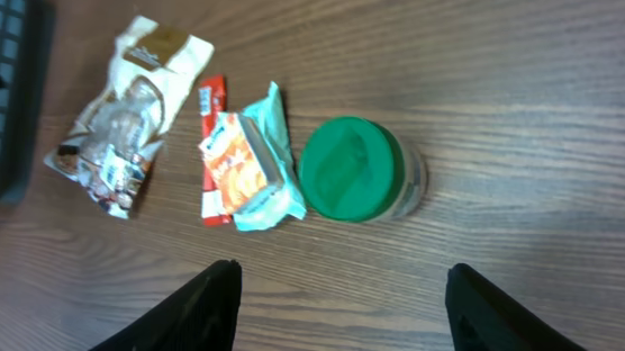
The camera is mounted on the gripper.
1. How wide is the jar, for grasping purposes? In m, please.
About 0.062 m across.
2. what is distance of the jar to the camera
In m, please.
Roughly 0.220 m.
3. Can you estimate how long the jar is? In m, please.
About 0.092 m, I think.
